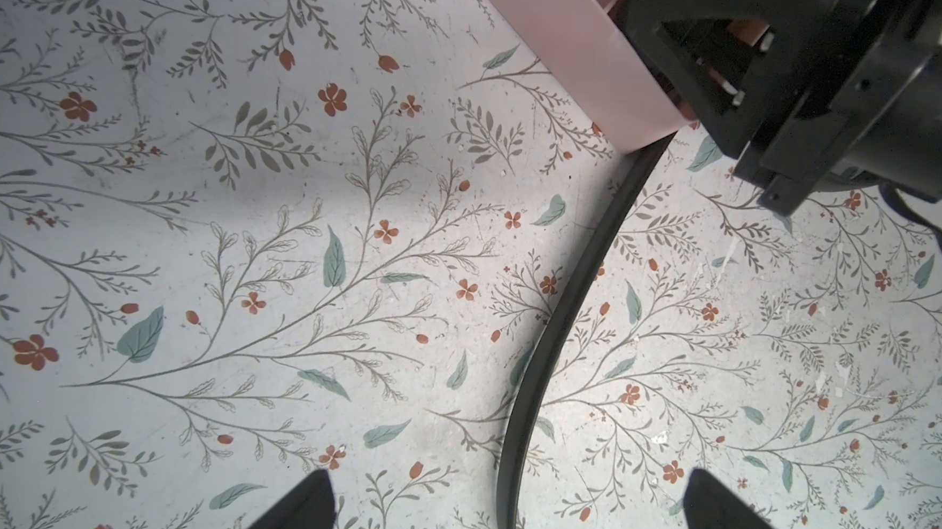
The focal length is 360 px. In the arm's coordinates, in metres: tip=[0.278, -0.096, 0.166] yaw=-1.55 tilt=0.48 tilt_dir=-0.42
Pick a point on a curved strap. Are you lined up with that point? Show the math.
Curved strap: at (644, 158)
Where the gripper would land: (459, 354)
Offset right in the image ≈ 0.127 m
Offset up in the image ≈ 0.125 m
Image right, in the arm's axes = (cos(yaw), sin(yaw)) = (cos(-1.55), sin(-1.55)) = (0.021, -1.000)
Image up, in the arm's axes = (-sin(yaw), cos(yaw)) = (1.000, 0.021)
Move = offset right * image right + offset up * image up = 0.127 * (0.021, -1.000) + 0.125 * (1.000, 0.021) = (0.128, -0.124) m
New position = tip + move = (0.278, -0.096) + (0.128, -0.124) = (0.406, -0.220) m
Length of the move = sqrt(0.128^2 + (-0.124)^2) = 0.178 m
Lined up (within 0.02 m)? 0.178 >= 0.02, so no
